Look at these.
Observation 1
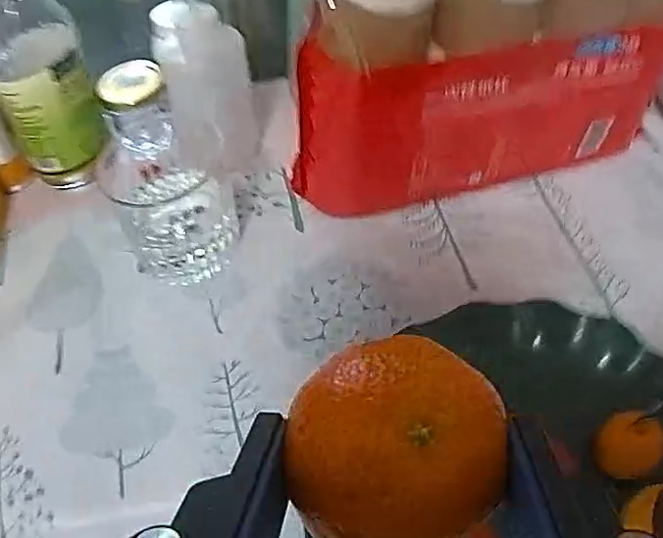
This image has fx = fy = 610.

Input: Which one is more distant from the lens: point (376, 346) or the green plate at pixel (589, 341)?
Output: The green plate at pixel (589, 341), I'd say.
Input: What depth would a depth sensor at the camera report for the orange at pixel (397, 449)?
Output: Depth: 99 millimeters.
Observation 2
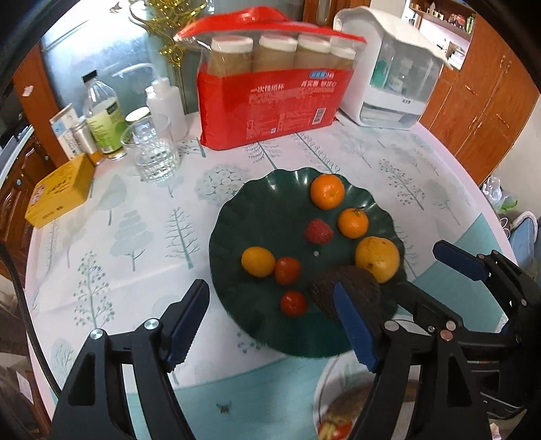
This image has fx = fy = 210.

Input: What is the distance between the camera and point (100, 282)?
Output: Close to 207 millimeters.
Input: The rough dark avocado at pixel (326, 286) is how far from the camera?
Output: Looks like 184 millimeters.
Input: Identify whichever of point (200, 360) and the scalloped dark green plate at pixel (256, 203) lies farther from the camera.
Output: The scalloped dark green plate at pixel (256, 203) is further.
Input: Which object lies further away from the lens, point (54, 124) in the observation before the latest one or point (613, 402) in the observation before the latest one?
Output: Point (54, 124) in the observation before the latest one is more distant.
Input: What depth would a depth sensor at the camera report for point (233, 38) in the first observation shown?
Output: It's about 397 millimeters away.
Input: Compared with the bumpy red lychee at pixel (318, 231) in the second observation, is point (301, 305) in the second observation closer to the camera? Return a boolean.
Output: true
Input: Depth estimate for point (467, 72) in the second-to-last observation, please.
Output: About 319 millimeters from the camera.
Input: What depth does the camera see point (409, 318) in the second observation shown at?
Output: The depth is 213 millimeters.
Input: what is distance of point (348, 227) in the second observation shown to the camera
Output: The depth is 243 millimeters.
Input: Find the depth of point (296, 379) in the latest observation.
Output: Roughly 178 millimeters from the viewpoint.
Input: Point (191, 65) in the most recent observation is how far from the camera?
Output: About 329 millimeters from the camera.
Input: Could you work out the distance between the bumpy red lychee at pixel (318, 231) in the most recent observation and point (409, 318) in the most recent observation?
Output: 176 millimeters
